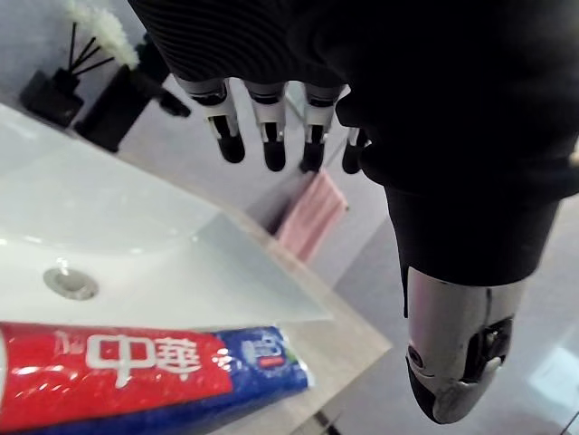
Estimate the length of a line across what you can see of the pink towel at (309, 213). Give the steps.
Actual size ≈ 14.5 cm
Edge pixels: (296, 203), (331, 229)
Apparent size = √((331 − 296)² + (229 − 203)²) = 44 px
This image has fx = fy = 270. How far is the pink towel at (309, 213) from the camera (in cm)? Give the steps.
Distance = focal length × actual size ÷ apparent size = 270 × 14.5 ÷ 44 = 89.0 cm
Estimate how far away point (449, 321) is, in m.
0.077
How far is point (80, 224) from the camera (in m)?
0.328
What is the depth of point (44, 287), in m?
0.260
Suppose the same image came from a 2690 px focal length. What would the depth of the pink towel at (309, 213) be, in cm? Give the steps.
Distance = focal length × actual size ÷ apparent size = 2690 × 14.5 ÷ 44 = 886.5 cm
